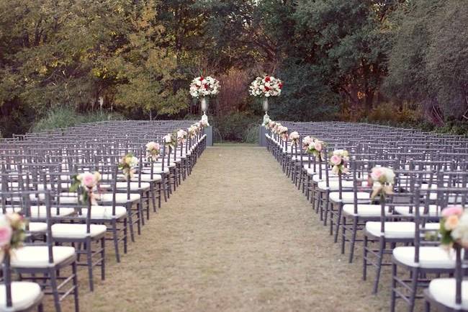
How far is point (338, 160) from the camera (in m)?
6.727
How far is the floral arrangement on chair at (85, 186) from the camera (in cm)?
505.1
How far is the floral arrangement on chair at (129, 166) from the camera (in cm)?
666.0
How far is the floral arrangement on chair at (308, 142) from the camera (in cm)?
939.1
